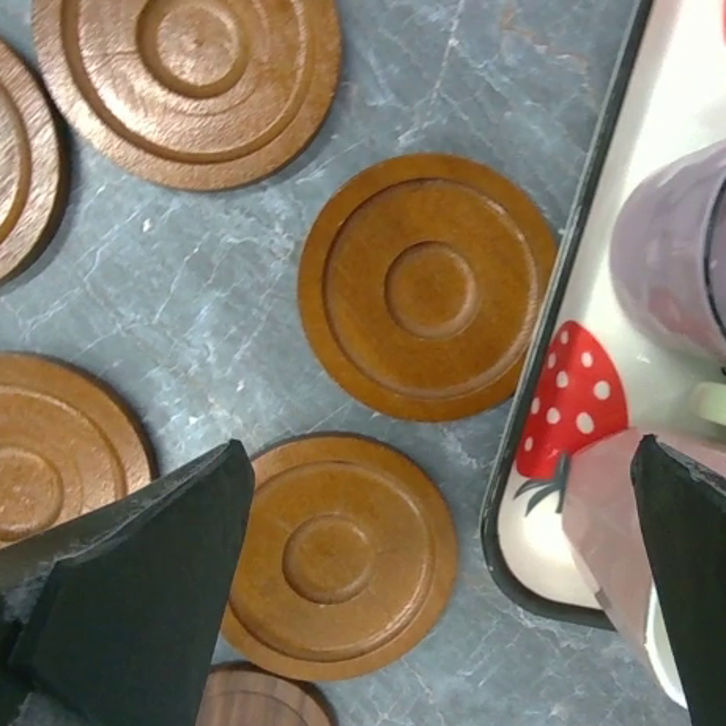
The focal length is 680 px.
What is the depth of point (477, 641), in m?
0.317
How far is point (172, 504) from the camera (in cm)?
10.7
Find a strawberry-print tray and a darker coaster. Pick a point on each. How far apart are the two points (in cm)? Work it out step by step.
Strawberry-print tray: at (709, 71), depth: about 29.1 cm
Darker coaster: at (189, 79), depth: about 25.7 cm
Difference across the image: about 21.1 cm
Depth difference = 29.1 - 25.7 = 3.4 cm
Total distance = sqrt(difference across the image^2 + depth difference^2) = sqrt(21.1^2 + 3.4^2) = 21.4 cm
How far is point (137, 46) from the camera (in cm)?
25.1
